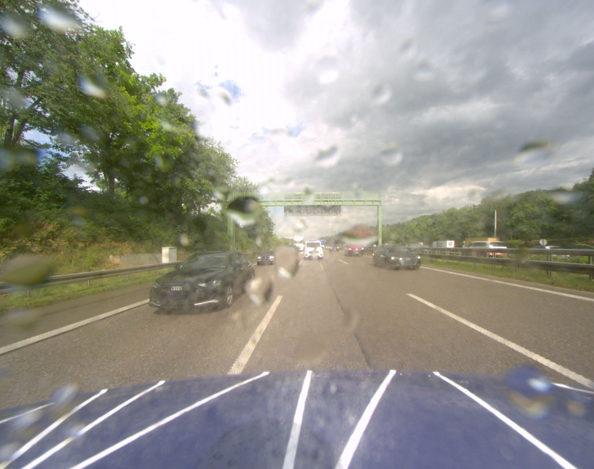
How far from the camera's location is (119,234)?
59.9ft

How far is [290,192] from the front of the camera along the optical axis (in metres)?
33.9

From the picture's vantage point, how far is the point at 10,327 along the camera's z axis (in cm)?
589

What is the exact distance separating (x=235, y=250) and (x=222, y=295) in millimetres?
27550

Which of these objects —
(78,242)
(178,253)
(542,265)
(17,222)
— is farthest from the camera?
(178,253)

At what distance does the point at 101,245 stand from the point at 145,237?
3411 millimetres

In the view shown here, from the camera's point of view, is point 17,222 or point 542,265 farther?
point 17,222

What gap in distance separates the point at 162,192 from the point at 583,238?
84.2 metres

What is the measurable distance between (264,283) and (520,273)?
35.6ft

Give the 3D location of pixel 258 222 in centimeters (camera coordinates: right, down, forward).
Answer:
(-972, -303, 6436)

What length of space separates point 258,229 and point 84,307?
5413 centimetres

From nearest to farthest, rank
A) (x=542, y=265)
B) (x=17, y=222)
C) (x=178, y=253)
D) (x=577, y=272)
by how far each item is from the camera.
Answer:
1. (x=577, y=272)
2. (x=542, y=265)
3. (x=17, y=222)
4. (x=178, y=253)

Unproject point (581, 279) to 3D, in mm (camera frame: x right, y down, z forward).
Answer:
(8496, 1326, 6797)

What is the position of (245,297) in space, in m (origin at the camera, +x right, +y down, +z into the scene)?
(-1.67, 2.09, 8.15)

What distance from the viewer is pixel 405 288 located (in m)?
8.61

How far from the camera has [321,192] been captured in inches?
1326

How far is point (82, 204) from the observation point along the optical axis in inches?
696

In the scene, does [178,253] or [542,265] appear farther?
[178,253]

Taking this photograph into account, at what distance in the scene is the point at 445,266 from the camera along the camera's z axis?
13814 mm

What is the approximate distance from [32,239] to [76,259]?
1886 millimetres

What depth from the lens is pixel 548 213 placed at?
169 feet

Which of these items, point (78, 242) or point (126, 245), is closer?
point (78, 242)

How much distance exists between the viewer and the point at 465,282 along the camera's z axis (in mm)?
9262
